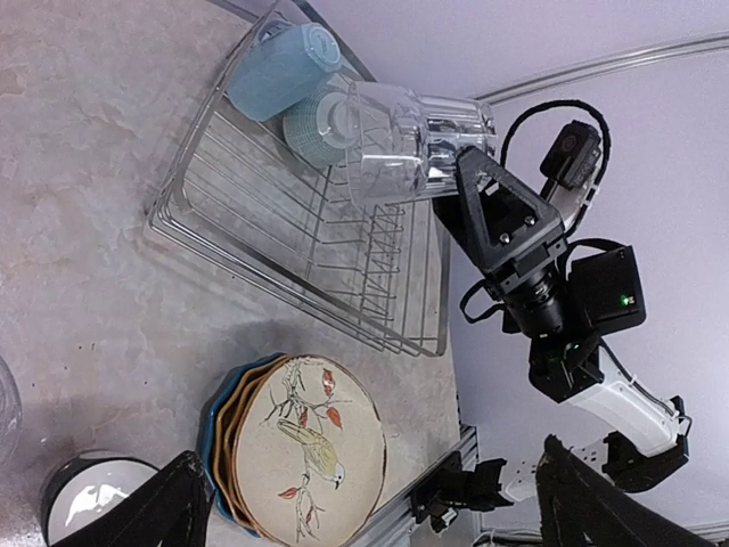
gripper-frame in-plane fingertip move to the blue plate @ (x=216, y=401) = left 0.13 metres, then down 0.16 metres
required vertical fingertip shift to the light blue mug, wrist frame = up 0.12 metres
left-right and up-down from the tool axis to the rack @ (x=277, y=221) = left 0.10 metres, then down 0.06 metres
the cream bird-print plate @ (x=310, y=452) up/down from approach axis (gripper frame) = down 0.23 metres
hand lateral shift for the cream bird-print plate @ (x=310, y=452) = left 0.05 metres
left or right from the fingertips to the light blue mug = left
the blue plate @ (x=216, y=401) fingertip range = 0.28 metres
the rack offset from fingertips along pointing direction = 0.38 metres
